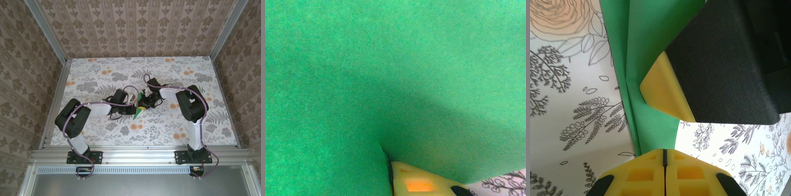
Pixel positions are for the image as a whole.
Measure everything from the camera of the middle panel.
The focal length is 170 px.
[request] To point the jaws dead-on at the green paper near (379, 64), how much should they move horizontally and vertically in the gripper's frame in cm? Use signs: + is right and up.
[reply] [-0.4, 6.0]
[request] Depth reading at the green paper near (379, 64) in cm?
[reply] 5.2
